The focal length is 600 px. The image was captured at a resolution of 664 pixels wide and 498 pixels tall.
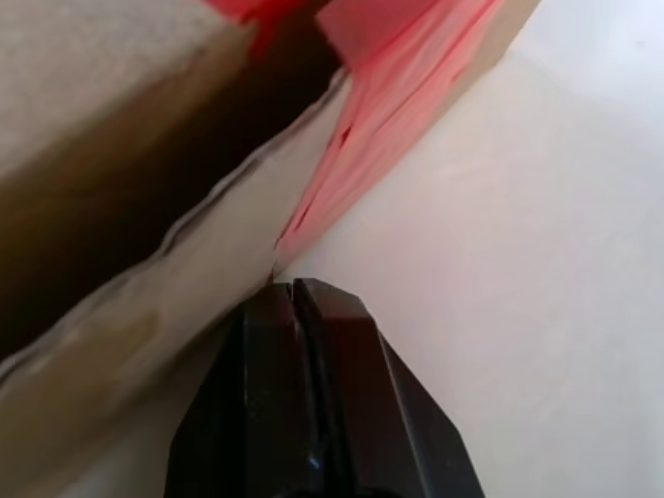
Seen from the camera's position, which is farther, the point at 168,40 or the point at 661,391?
the point at 661,391

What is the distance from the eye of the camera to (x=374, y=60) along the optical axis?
6.1cm

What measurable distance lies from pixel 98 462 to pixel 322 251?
0.05 meters

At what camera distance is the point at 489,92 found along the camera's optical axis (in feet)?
0.42

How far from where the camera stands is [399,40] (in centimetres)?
6.3

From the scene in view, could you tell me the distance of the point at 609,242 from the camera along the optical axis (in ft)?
0.38

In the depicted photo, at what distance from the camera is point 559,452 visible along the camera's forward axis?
0.10m

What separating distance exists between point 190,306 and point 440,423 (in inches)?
1.23

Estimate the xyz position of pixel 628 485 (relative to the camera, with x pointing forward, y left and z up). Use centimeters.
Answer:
(9.4, -4.4, -3.5)

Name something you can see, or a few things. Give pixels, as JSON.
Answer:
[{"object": "red tape", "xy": [394, 126]}]

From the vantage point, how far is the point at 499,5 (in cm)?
9.1

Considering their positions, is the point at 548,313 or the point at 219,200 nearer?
the point at 219,200

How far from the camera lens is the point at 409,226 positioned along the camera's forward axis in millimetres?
109

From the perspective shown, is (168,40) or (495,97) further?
(495,97)

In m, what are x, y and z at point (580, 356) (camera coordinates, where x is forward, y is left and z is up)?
(0.103, -0.040, -0.018)

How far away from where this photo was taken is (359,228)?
0.342ft
